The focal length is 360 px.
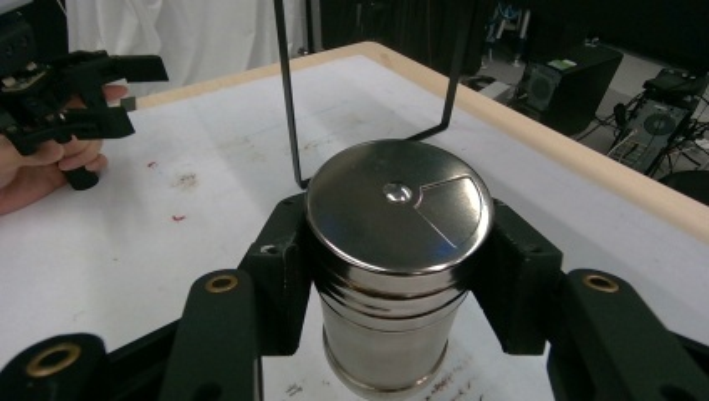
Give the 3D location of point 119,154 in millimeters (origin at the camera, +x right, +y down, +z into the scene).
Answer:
(-259, -49, 398)

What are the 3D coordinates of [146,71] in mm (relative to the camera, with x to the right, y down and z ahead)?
(-194, -120, 337)

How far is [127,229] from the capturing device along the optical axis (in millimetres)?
315

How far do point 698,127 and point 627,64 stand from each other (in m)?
0.89

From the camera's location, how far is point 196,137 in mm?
422

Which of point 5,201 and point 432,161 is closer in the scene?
point 432,161

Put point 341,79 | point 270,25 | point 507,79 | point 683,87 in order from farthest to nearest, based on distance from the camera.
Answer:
1. point 507,79
2. point 270,25
3. point 683,87
4. point 341,79

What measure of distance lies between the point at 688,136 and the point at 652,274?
1845 mm

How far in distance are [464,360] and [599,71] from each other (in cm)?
164.7

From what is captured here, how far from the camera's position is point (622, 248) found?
11.95 inches

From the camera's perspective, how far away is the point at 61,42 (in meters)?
1.40

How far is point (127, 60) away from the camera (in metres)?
0.33

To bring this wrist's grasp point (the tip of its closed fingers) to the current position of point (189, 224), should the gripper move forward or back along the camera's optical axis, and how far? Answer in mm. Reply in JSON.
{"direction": "forward", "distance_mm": 207}

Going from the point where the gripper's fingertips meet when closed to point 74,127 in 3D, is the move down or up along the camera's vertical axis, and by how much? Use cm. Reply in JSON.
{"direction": "up", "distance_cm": 5.8}

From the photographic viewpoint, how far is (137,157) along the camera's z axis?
39.2 centimetres

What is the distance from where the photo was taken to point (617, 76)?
2178mm

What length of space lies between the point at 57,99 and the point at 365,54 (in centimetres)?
45.5

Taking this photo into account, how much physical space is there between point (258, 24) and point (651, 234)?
1.67m

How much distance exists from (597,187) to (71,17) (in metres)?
1.72

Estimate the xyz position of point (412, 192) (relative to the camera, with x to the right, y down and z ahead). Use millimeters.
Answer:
(11, -1, 68)

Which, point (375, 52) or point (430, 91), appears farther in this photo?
point (375, 52)

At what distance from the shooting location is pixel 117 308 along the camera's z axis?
260 millimetres

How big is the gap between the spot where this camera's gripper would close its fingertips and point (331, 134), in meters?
0.33

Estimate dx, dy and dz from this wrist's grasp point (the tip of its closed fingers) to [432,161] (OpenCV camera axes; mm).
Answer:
(7, -14, -38)

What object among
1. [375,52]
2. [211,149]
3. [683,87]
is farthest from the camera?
[683,87]

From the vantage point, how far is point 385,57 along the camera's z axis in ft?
2.02

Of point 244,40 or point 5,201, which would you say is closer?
point 5,201
